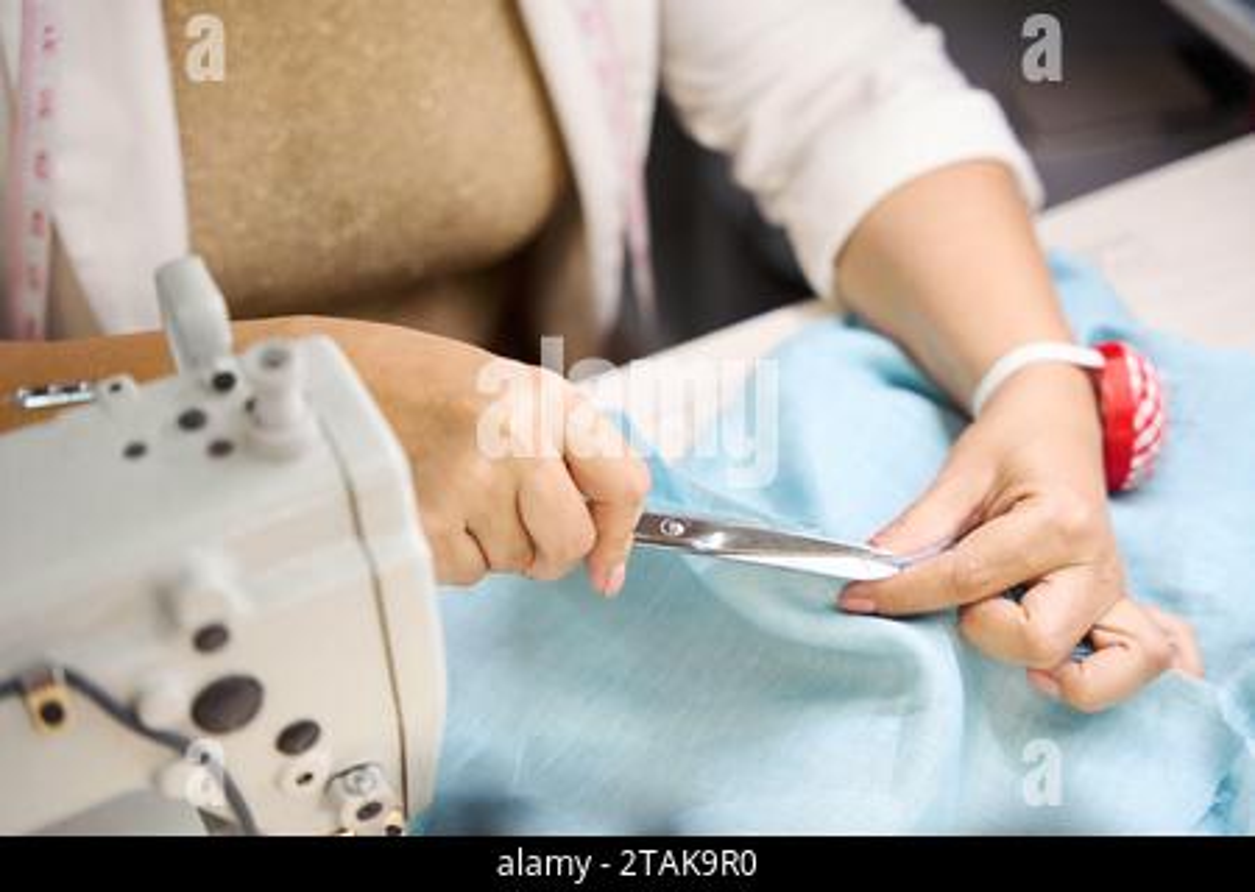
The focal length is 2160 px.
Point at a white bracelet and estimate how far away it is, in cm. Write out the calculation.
Location: (1027, 360)
Edge pixels: (971, 397), (1094, 349)
Apparent size = sqrt((1094 - 971)^2 + (397 - 349)^2) = 132 px
Physical size ≈ 5.2 cm
Depth = focal length * physical size / apparent size = 2160 * 5.2 / 132 = 85.1 cm
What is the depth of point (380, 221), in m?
0.927
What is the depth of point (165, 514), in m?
0.579
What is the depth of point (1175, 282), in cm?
96.1
